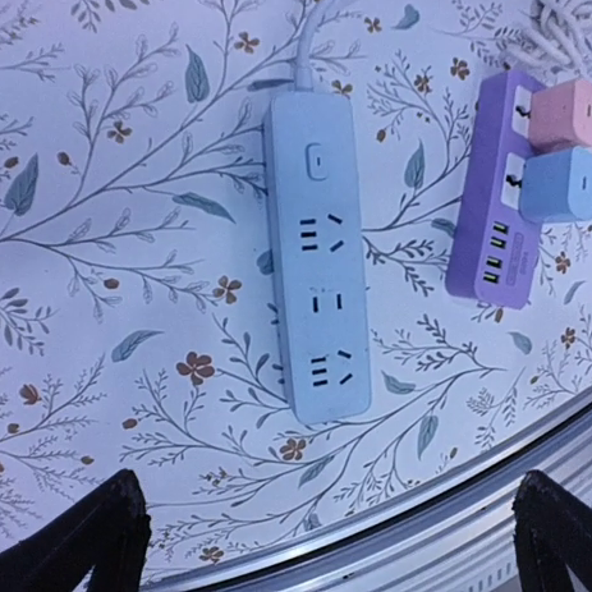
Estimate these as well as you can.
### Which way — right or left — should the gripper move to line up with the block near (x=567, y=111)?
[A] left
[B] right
B

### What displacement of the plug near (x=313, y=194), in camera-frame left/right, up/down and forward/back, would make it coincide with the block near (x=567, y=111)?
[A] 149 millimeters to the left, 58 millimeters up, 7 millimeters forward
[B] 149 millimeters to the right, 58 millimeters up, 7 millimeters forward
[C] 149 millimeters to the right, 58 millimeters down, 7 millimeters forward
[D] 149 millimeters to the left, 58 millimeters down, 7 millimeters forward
B

